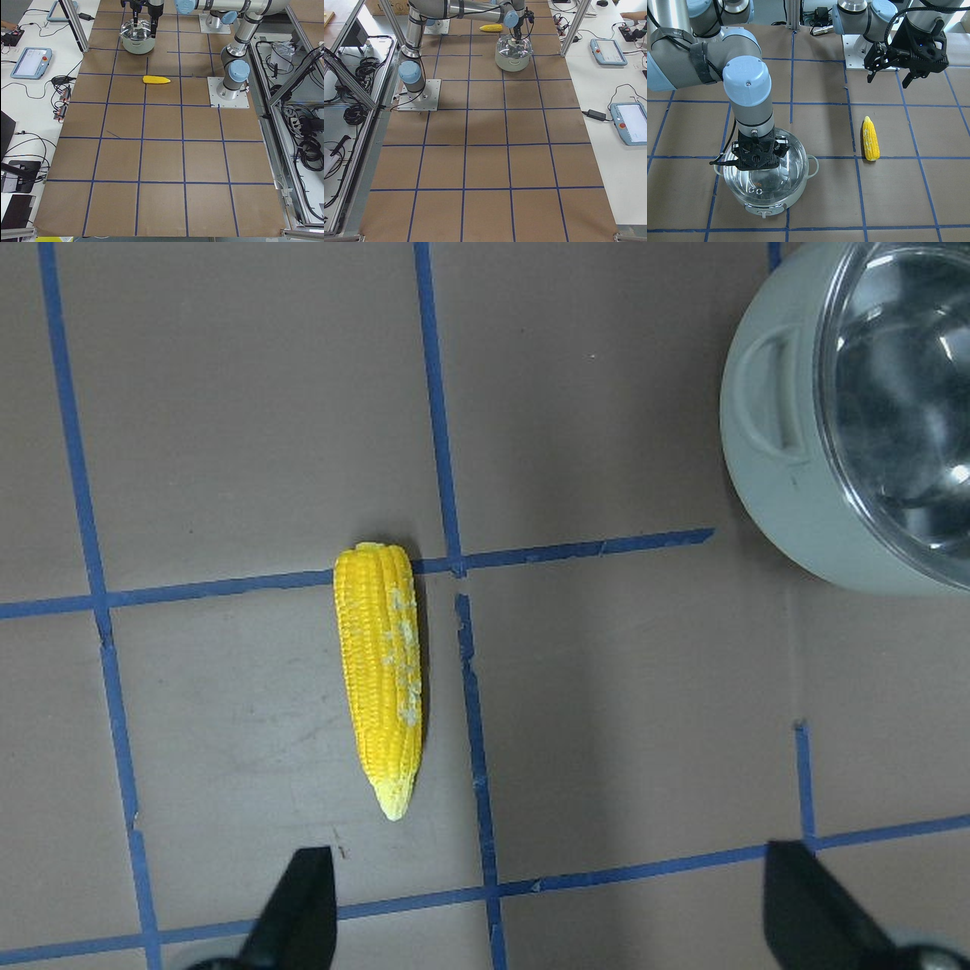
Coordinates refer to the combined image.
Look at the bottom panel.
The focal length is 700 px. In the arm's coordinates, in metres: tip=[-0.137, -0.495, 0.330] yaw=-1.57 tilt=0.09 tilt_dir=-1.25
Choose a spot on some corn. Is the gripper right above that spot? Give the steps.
Corn: at (382, 682)
Going straight down, the gripper lands at: (467, 651)
Offset right in the picture ~ -0.057 m
Offset up in the picture ~ -0.013 m
Picture right, in the arm's axes = (cos(yaw), sin(yaw)) = (cos(-1.57), sin(-1.57)) = (0.001, -1.000)
Picture up, in the arm's axes = (-sin(yaw), cos(yaw)) = (1.000, 0.001)
Move = offset right * picture right + offset up * picture up = -0.057 * (0.001, -1.000) + (-0.013) * (1.000, 0.001) = (-0.013, 0.057) m
Target = tip + move = (-0.137, -0.495) + (-0.013, 0.057) = (-0.150, -0.438) m
Distance to move = sqrt((-0.013)**2 + 0.057**2) = 0.058 m
Lined up (within 0.02 m)? 0.058 >= 0.02, so no
